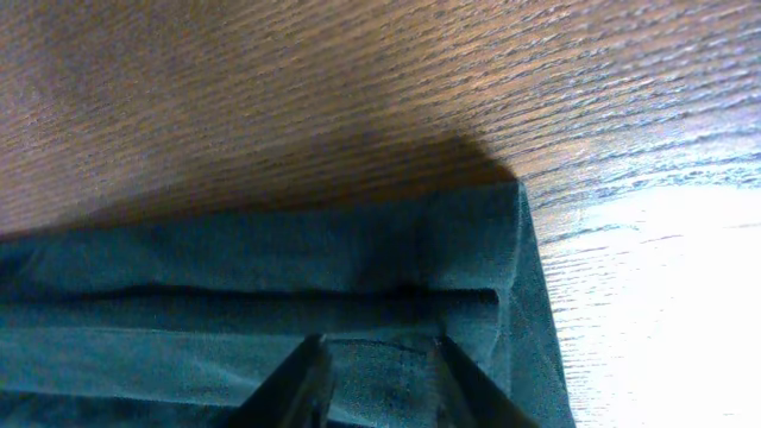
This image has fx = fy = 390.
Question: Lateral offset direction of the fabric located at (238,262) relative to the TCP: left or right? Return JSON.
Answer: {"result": "left"}

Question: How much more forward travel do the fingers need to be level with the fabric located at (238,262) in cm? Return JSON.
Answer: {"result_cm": 2.9}

